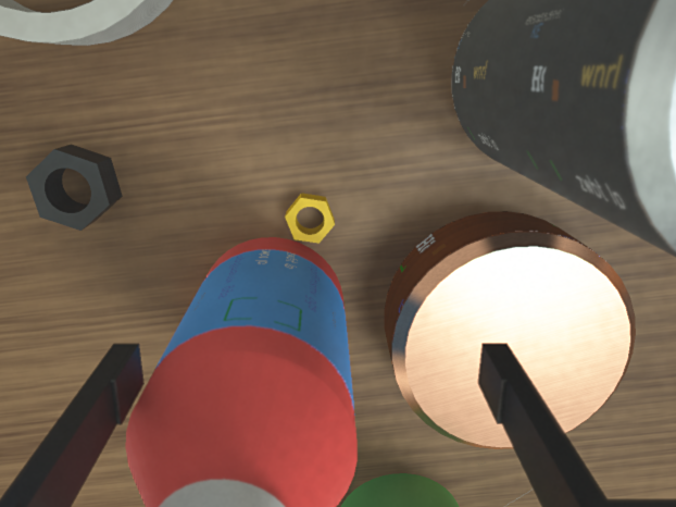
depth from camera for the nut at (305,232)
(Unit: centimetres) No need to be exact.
20 cm
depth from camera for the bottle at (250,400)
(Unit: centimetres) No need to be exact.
12 cm
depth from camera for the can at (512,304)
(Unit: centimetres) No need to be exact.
18 cm
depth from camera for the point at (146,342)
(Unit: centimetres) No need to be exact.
22 cm
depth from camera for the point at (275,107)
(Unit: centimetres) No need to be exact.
19 cm
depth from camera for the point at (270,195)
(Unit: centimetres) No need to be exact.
20 cm
